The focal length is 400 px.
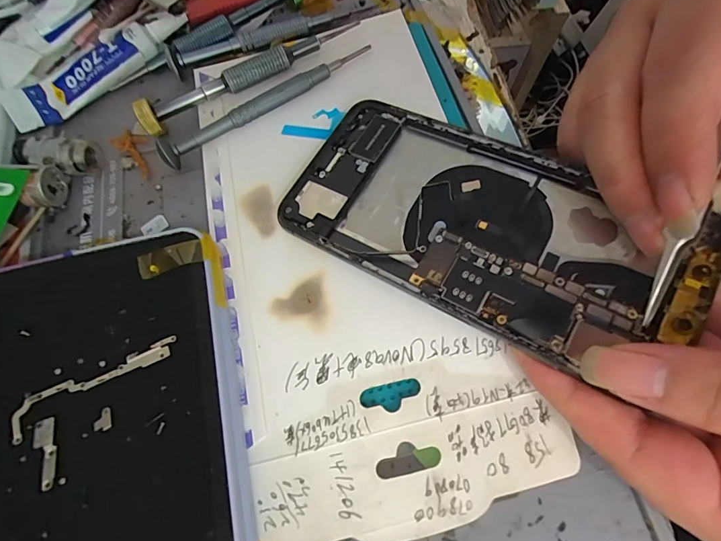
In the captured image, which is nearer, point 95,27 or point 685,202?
point 685,202

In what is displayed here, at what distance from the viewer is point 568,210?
0.16 metres

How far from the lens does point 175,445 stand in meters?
0.14

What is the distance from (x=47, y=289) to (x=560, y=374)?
194 mm

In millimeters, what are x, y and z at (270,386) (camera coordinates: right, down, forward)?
(-34, 44, 151)

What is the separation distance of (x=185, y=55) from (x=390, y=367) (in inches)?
8.04

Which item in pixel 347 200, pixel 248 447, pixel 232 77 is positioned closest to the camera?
pixel 248 447

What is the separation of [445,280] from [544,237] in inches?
1.67

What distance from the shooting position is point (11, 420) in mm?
142

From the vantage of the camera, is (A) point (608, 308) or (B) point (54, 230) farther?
(B) point (54, 230)

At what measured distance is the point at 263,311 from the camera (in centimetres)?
16.2

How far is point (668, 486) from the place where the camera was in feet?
0.37

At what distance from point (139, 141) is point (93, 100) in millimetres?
42

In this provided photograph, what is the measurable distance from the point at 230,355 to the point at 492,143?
13.9 cm

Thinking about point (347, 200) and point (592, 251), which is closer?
point (592, 251)

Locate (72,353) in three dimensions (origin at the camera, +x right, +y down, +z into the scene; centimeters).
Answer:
(-11.1, 3.2, 15.3)

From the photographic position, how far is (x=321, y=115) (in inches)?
7.84

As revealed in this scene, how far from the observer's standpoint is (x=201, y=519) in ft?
0.42

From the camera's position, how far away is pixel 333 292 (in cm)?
16.1

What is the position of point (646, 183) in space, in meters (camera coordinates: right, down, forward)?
(0.095, -0.029, 0.134)

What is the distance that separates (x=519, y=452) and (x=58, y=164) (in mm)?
236

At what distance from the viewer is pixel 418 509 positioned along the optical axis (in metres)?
0.13

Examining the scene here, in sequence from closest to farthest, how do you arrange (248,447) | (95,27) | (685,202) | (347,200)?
1. (685,202)
2. (248,447)
3. (347,200)
4. (95,27)
